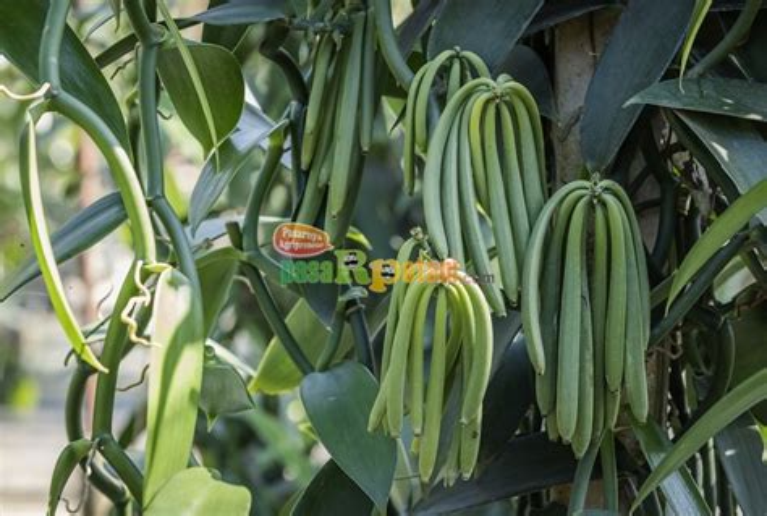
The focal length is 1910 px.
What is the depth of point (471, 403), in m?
1.326
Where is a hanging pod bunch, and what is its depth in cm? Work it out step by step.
Position in the image: (586, 311)
Edge pixels: (583, 453), (586, 181)
Span in pixels = sqrt((586 - 583)^2 + (453 - 181)^2) = 272 px
Real span: about 19.5 cm
Distance = focal length * real span / span in pixels = 1910 * 19.5 / 272 = 136.9 cm
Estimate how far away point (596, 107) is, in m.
1.467
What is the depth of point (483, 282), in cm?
133.9
